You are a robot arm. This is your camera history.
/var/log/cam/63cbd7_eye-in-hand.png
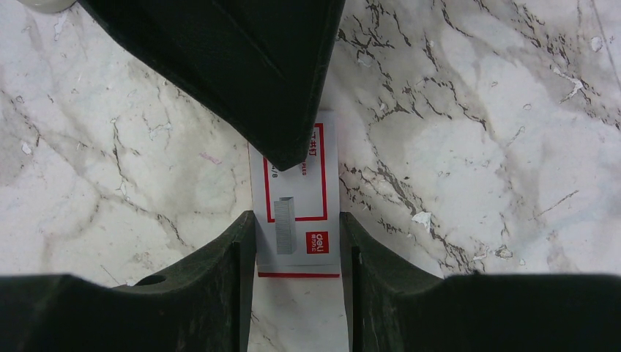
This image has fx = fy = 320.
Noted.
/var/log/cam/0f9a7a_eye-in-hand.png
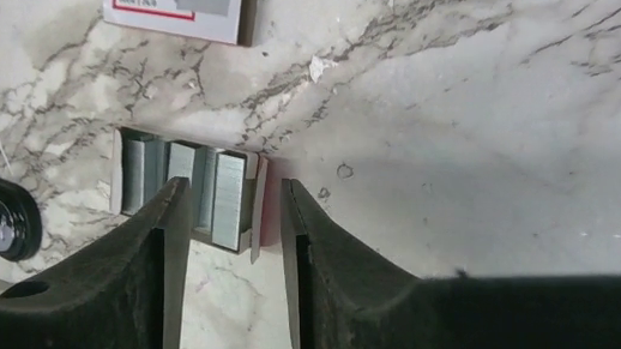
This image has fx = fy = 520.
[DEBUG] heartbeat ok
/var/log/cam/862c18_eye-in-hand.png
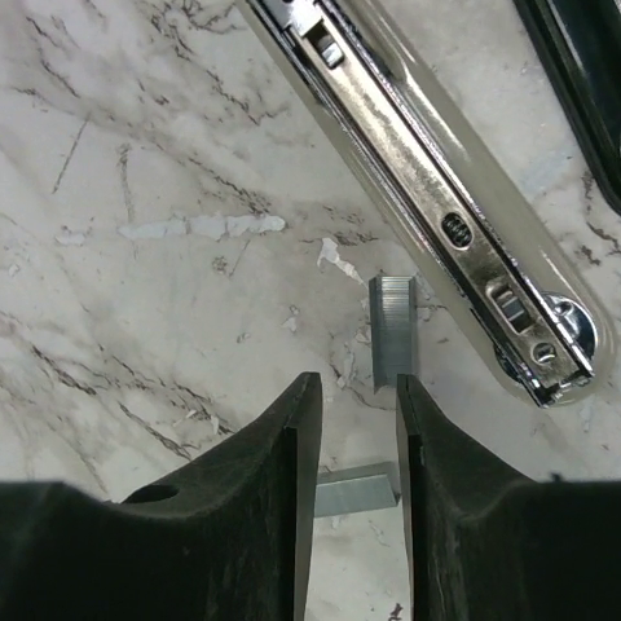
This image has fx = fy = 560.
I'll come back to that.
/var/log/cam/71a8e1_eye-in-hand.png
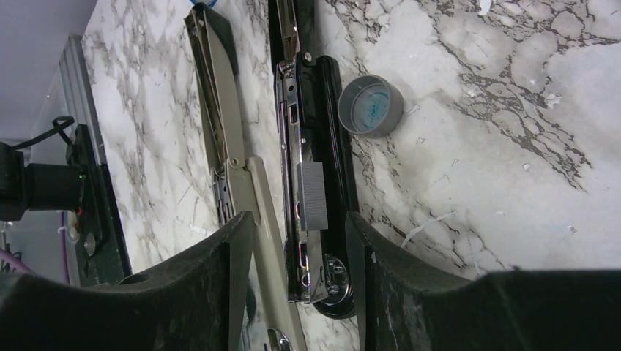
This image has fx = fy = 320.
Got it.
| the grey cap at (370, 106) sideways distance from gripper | 3.8 cm right. |
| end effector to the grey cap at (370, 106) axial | 6.6 cm. |
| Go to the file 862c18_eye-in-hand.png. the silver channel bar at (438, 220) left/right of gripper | Right. |
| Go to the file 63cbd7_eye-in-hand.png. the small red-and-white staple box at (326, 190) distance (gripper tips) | 1.9 cm. |
